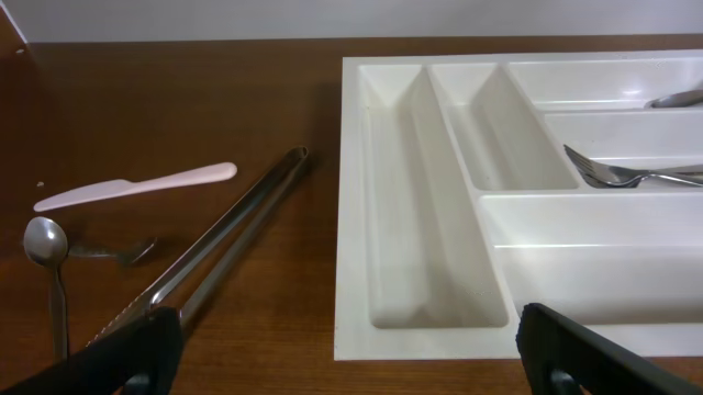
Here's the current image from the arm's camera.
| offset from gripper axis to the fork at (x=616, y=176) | right: 24 cm; down: 5 cm |
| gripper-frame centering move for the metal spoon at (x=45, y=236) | left: 23 cm; down: 7 cm |
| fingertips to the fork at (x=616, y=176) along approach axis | 23 cm |
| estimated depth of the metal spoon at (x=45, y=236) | 27 cm |
